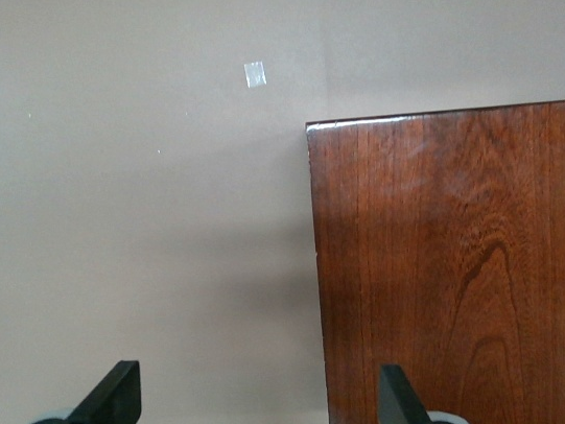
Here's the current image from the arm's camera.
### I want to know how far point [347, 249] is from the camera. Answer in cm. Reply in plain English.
In this image, the depth of point [347, 249] is roughly 35.1 cm.

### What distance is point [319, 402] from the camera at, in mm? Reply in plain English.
Point [319, 402] lies at roughly 611 mm from the camera.

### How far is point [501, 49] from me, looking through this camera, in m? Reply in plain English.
The distance from the camera to point [501, 49] is 0.513 m.

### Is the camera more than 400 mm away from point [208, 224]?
yes

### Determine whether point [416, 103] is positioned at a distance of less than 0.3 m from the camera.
no

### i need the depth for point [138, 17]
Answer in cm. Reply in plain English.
Point [138, 17] appears at a camera distance of 52.5 cm.

